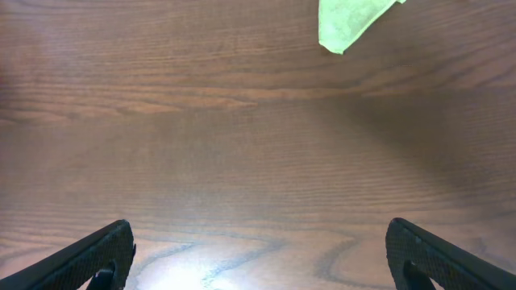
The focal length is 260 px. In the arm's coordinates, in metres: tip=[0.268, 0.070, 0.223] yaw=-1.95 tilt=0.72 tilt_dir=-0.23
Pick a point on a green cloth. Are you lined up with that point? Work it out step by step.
Green cloth: pixel (347, 15)
Going straight down, the gripper lands at: (280, 225)
Gap right in the picture ≈ 0.097 m
Gap up in the picture ≈ 0.280 m
Picture right, in the arm's axes = (cos(yaw), sin(yaw)) = (cos(-1.95), sin(-1.95)) = (-0.370, -0.929)
Picture up, in the arm's axes = (-sin(yaw), cos(yaw)) = (0.929, -0.370)
Move = gap right × picture right + gap up × picture up = 0.097 × (-0.370, -0.929) + 0.280 × (0.929, -0.370) = (0.224, -0.194) m
New position = tip + move = (0.268, 0.070) + (0.224, -0.194) = (0.492, -0.124) m
Distance to move = √(0.224² + (-0.194)²) = 0.296 m
Lined up (within 0.02 m)? 0.296 ≥ 0.02, so no
